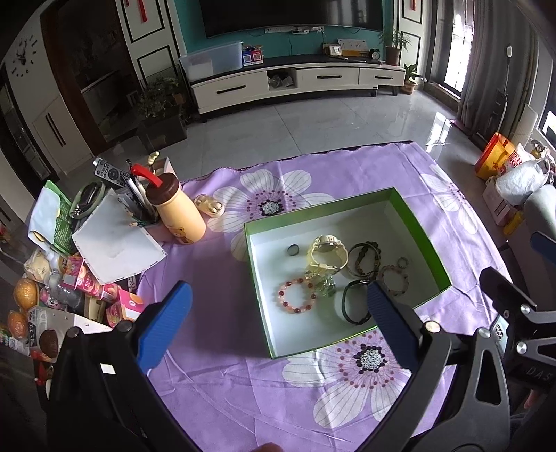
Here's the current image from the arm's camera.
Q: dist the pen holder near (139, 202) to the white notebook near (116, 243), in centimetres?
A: 10
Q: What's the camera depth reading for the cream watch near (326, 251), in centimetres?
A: 36
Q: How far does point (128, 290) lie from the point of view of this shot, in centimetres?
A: 35
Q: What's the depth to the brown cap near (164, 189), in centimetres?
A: 30
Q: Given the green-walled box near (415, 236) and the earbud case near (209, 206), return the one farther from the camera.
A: earbud case
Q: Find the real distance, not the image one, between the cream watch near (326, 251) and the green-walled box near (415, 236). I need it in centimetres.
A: 16
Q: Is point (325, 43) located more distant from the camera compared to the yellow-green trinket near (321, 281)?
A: yes
